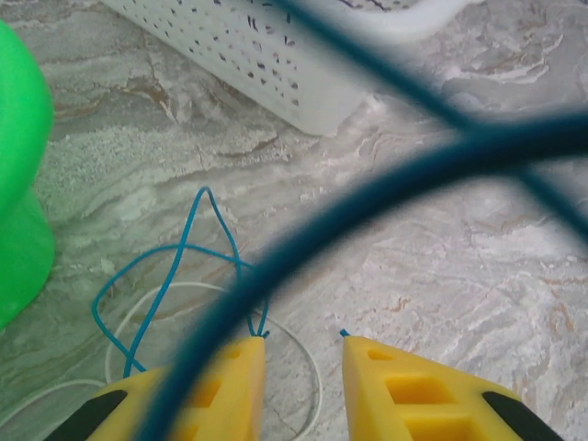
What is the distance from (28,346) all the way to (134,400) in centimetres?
13.2

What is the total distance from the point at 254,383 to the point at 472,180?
0.20 meters

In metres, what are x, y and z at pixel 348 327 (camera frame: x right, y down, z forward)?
(0.025, 0.052, 0.176)

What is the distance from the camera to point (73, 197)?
0.19 metres

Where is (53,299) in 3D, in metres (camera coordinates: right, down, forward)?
(-0.114, 0.037, 0.166)

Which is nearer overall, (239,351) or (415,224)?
(239,351)

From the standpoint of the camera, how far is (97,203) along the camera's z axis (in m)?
0.19

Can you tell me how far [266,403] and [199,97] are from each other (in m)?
0.19

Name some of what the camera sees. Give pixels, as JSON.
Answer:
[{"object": "whitish cable", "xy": [318, 385]}, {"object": "blurred band", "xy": [386, 184]}, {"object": "thin blue cable", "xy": [165, 285]}]

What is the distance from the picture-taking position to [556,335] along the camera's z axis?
18.6cm

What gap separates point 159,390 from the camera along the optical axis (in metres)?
0.07

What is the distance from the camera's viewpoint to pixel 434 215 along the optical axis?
213mm

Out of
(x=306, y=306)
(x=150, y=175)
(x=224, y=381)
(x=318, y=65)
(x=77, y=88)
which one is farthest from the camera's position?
(x=77, y=88)

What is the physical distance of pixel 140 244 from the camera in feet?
0.60

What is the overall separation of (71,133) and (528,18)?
39.2 cm

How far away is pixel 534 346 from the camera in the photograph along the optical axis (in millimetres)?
182

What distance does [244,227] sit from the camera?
0.642 ft

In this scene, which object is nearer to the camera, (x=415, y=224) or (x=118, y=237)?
(x=118, y=237)
